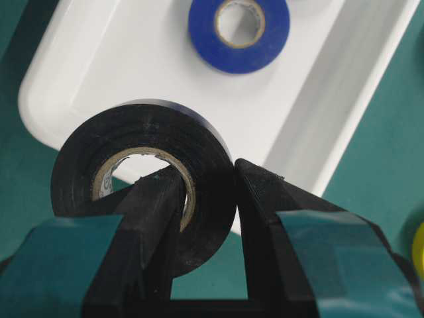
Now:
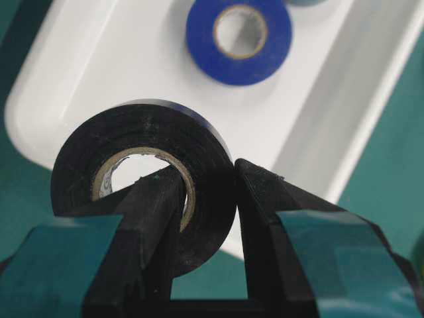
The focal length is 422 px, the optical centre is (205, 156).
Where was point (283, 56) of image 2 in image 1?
[281, 46]
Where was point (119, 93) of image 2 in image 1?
[124, 80]
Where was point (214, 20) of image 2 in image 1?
[215, 10]
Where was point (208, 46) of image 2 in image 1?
[209, 36]
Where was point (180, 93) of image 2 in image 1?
[182, 81]
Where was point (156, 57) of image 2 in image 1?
[159, 47]
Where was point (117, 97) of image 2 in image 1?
[123, 84]
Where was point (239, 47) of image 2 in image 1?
[239, 36]
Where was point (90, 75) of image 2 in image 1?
[97, 63]
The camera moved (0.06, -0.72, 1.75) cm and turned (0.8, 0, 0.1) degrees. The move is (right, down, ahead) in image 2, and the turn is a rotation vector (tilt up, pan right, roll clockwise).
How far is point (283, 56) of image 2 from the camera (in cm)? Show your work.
In image 1: (281, 46)
Lens distortion: small
Corrected for the turn = (281, 46) rotated by (-0.8, 0, -0.1) degrees = (281, 52)
Disparity in y = 52 - 56 = -4 px, too small to triangulate
Estimated depth ~ 30.0 cm
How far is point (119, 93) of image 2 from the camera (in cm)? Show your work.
In image 1: (124, 80)
Lens distortion: small
Corrected for the turn = (124, 80) rotated by (-0.8, 0, -0.1) degrees = (124, 86)
Disparity in y = 86 - 93 = -7 px, too small to triangulate
Estimated depth ~ 31.6 cm
